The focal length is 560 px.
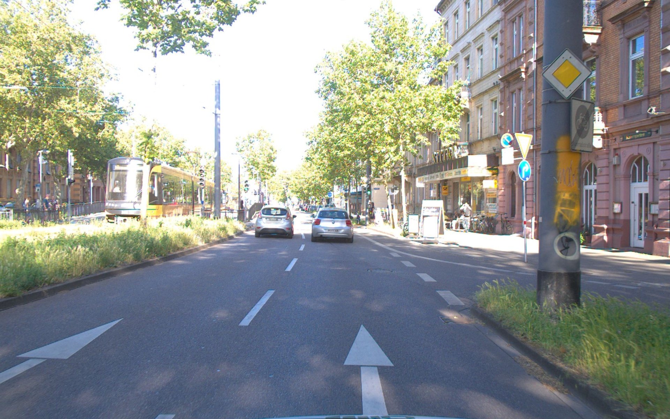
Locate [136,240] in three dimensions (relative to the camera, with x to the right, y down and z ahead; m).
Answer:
(-4.88, 0.78, 13.51)

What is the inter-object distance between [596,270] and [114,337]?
12855 mm

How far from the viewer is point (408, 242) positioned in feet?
84.4

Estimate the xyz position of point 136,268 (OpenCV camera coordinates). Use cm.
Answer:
(-435, 127, 1202)

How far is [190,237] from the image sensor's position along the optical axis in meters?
18.0

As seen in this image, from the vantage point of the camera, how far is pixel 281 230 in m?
24.6

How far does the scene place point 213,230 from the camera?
22432mm

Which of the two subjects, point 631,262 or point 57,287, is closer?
point 57,287

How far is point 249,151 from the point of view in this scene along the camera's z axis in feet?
232

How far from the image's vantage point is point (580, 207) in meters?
23.9

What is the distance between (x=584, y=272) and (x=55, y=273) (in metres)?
12.5

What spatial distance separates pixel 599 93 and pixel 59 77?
161 feet

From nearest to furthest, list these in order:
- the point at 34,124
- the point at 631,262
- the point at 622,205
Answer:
the point at 631,262, the point at 622,205, the point at 34,124

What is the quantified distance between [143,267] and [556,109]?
21303mm

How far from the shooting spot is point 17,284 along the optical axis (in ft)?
26.4

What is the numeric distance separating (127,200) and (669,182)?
2261 cm

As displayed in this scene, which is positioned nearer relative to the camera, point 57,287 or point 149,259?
point 57,287

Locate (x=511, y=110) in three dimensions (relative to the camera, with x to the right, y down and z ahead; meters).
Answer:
(9.30, -4.96, 30.71)

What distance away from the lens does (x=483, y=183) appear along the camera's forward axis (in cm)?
3222

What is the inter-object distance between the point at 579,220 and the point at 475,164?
29.8 ft

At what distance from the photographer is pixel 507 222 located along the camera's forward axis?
2987 centimetres

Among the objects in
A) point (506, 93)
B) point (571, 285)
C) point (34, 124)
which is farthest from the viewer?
point (34, 124)
